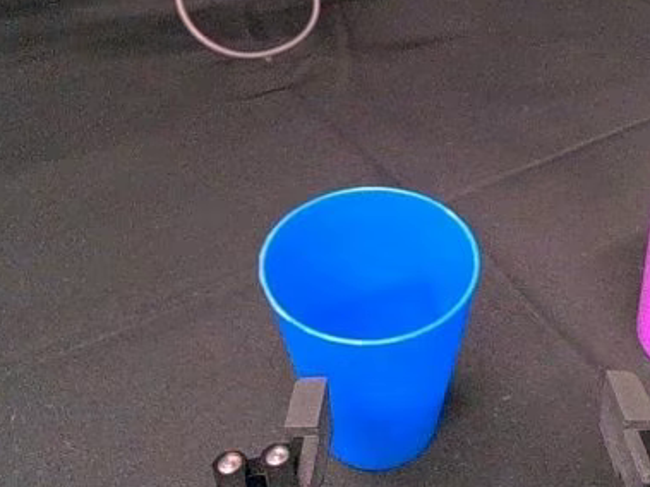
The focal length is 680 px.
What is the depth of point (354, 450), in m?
0.219
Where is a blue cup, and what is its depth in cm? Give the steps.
Pixel: (369, 268)
Edges: (340, 191), (433, 430)
Size in the image = sqrt((433 - 340)**2 + (430 - 191)**2) = 256 px
Real size ~ 8.6 cm
Depth = focal length * real size / size in the image = 680 * 8.6 / 256 = 22.8 cm
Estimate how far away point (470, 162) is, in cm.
37.1
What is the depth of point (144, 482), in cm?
22.5
